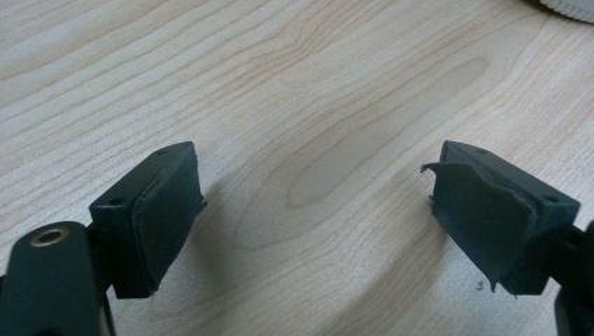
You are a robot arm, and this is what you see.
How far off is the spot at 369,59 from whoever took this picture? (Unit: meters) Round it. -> Somewhere near 0.13 meters.
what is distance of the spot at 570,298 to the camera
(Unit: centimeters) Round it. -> The spot at 570,298 sits about 6 centimeters away.
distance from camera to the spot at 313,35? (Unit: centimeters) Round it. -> It's about 13 centimeters away.
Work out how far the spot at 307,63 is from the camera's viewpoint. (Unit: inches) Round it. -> 5 inches, roughly.
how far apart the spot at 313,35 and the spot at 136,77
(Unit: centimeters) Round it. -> About 8 centimeters, straight-line.
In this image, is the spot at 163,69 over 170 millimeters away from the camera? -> nope
